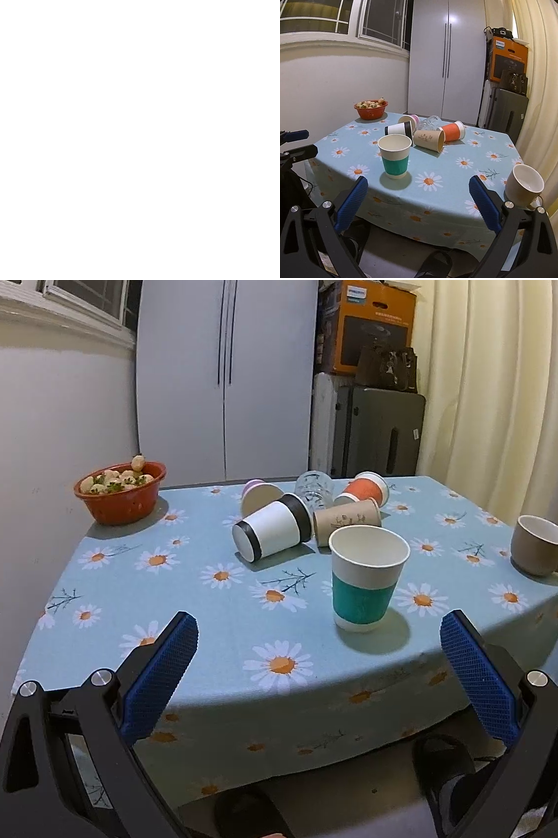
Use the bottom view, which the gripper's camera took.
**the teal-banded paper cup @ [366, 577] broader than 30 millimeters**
Yep

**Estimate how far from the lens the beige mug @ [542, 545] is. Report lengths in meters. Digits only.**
0.359

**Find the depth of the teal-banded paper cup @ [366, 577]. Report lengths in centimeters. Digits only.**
25.4

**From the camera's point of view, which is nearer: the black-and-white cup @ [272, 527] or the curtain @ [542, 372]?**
black-and-white cup

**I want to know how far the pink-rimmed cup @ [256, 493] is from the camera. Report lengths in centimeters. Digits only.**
44.9

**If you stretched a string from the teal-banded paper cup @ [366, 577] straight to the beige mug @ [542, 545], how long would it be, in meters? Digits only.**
0.302

